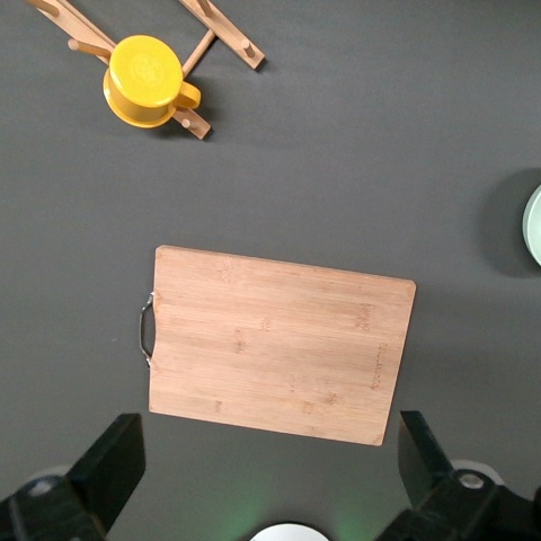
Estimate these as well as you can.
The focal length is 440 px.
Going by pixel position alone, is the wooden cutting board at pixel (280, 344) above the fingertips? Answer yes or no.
yes
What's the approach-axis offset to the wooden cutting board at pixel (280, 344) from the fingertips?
0.406 m
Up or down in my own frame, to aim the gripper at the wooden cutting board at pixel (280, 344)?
down
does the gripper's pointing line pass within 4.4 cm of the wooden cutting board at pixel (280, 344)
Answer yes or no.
no
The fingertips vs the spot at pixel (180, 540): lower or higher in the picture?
higher
